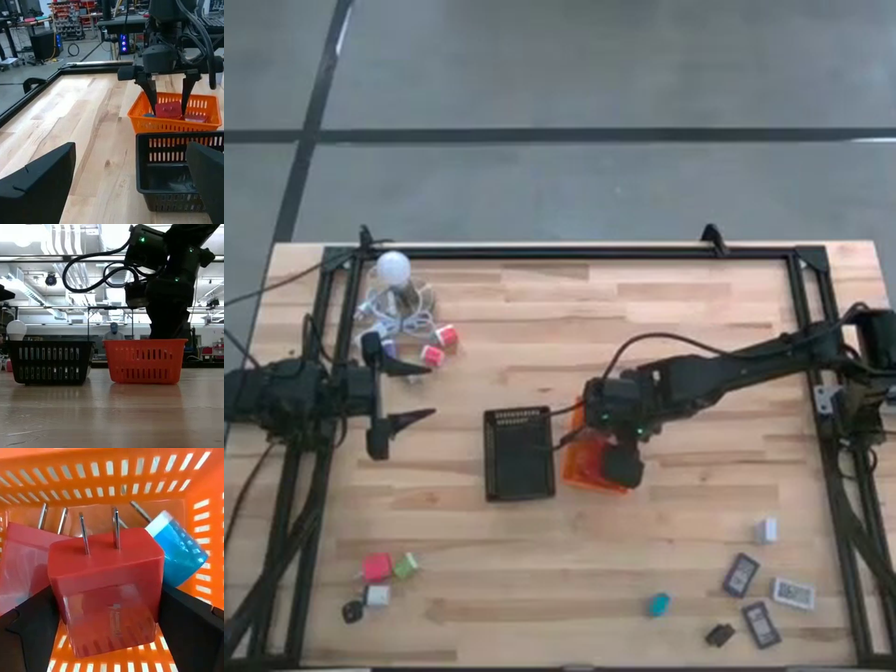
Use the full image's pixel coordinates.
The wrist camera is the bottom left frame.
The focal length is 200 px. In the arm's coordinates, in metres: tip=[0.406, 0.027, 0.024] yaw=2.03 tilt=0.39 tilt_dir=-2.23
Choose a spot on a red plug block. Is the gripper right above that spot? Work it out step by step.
Red plug block: at (106, 591)
Spot straight below the gripper: (112, 594)
Offset right in the picture ≈ 0.000 m
Offset up in the picture ≈ 0.006 m
Picture right, in the arm's axes = (cos(yaw), sin(yaw)) = (cos(2.03), sin(2.03)) = (-0.443, 0.896)
Picture up, in the arm's axes = (-sin(yaw), cos(yaw)) = (-0.896, -0.443)
Move = offset right * picture right + offset up * picture up = 0.000 * (-0.443, 0.896) + 0.006 * (-0.896, -0.443) = (-0.005, -0.003) m
Goal = tip + move = (0.406, 0.027) + (-0.005, -0.003) = (0.401, 0.024) m
Length of the move = sqrt((-0.005)^2 + (-0.003)^2) = 0.006 m
Lined up (within 0.02 m)? 0.006 < 0.02, so yes
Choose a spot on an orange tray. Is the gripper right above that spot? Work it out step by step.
Orange tray: at (81, 467)
Spot straight below the gripper: (112, 594)
Offset right in the picture ≈ -0.013 m
Offset up in the picture ≈ 0.062 m
Picture right, in the arm's axes = (cos(yaw), sin(yaw)) = (cos(2.03), sin(2.03)) = (-0.443, 0.896)
Picture up, in the arm's axes = (-sin(yaw), cos(yaw)) = (-0.896, -0.443)
Move = offset right * picture right + offset up * picture up = -0.013 * (-0.443, 0.896) + 0.062 * (-0.896, -0.443) = (-0.050, -0.039) m
Goal = tip + move = (0.406, 0.027) + (-0.050, -0.039) = (0.356, -0.012) m
Length of the move = sqrt((-0.050)^2 + (-0.039)^2) = 0.063 m
Lined up (within 0.02 m)? 0.063 >= 0.02, so no
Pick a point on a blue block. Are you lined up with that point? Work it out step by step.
Blue block: at (177, 551)
Spot straight below the gripper: (112, 594)
Offset right in the picture ≈ 0.033 m
Offset up in the picture ≈ 0.024 m
Picture right, in the arm's axes = (cos(yaw), sin(yaw)) = (cos(2.03), sin(2.03)) = (-0.443, 0.896)
Picture up, in the arm's axes = (-sin(yaw), cos(yaw)) = (-0.896, -0.443)
Move = offset right * picture right + offset up * picture up = 0.033 * (-0.443, 0.896) + 0.024 * (-0.896, -0.443) = (-0.036, 0.019) m
Goal = tip + move = (0.406, 0.027) + (-0.036, 0.019) = (0.370, 0.046) m
Length of the move = sqrt((-0.036)^2 + 0.019^2) = 0.041 m
Lined up (within 0.02 m)? 0.041 >= 0.02, so no
